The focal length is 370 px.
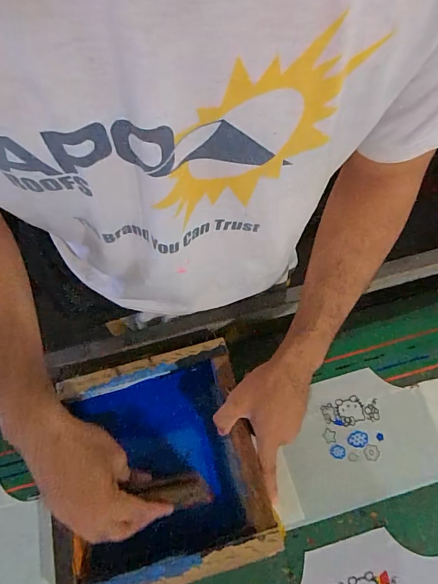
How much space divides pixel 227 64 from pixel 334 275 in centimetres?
26.6

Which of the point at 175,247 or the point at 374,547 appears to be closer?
the point at 175,247

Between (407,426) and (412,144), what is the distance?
341mm

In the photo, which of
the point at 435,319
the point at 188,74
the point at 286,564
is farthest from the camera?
the point at 435,319

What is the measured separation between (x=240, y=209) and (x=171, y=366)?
0.248m

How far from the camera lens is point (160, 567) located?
1.271 feet

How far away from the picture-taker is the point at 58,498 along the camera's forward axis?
1.095 feet

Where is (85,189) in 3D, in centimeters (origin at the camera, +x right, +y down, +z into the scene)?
(-9.7, -7.5, 27.3)

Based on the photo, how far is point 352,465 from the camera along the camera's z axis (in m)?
0.449

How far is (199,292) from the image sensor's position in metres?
0.436

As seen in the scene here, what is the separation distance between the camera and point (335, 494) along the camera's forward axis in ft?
1.437

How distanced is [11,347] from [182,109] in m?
0.266

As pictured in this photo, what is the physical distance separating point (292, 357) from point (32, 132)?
330mm

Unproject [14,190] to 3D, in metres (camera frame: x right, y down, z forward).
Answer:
(-0.160, -0.079, 0.294)

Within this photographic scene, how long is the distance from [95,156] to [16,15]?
84mm

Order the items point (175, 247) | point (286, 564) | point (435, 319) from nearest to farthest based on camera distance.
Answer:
point (175, 247)
point (286, 564)
point (435, 319)

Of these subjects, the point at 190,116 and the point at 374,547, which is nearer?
the point at 190,116

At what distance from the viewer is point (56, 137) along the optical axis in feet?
0.752

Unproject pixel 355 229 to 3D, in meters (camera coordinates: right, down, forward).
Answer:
(0.148, -0.068, 0.393)

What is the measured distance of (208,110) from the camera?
0.225m

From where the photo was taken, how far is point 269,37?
0.190 metres

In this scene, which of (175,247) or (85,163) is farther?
(175,247)

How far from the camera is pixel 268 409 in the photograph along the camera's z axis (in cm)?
41.9
